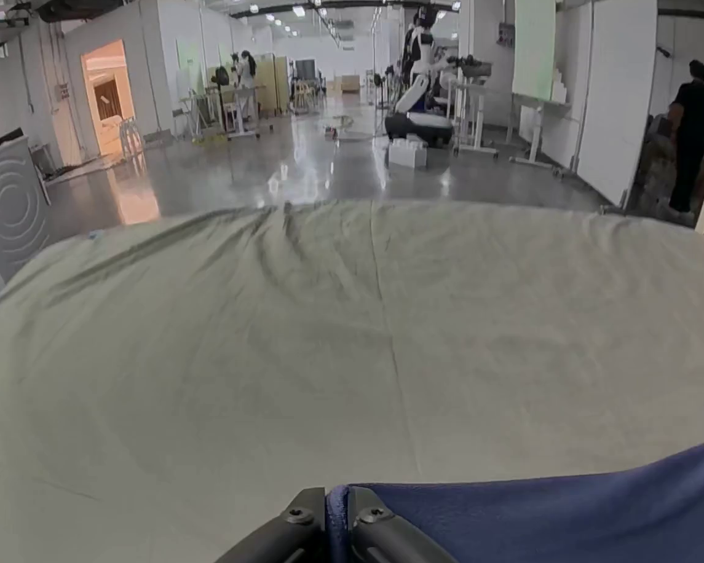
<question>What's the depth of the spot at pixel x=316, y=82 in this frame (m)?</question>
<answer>5.88 m</answer>
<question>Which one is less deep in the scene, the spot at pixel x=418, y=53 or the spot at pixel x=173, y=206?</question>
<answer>the spot at pixel x=173, y=206</answer>
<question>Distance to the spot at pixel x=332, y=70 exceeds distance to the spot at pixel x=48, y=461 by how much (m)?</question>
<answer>5.65 m</answer>
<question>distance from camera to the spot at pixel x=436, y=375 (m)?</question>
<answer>0.33 m</answer>
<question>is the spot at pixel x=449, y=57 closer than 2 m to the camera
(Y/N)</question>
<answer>N</answer>
